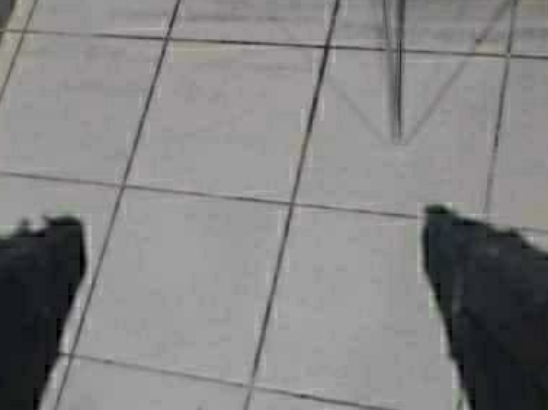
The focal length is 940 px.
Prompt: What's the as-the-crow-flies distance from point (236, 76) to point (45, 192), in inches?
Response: Approximately 14.1 inches.

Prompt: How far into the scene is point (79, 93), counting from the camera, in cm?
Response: About 156.3 centimeters from the camera.

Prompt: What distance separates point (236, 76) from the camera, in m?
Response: I'd estimate 1.508 meters.

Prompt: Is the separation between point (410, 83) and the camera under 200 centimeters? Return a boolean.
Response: True

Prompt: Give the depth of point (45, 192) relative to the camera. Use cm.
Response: I'd say 150.1 centimeters.

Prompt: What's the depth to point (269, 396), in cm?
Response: Its depth is about 127.8 centimeters.

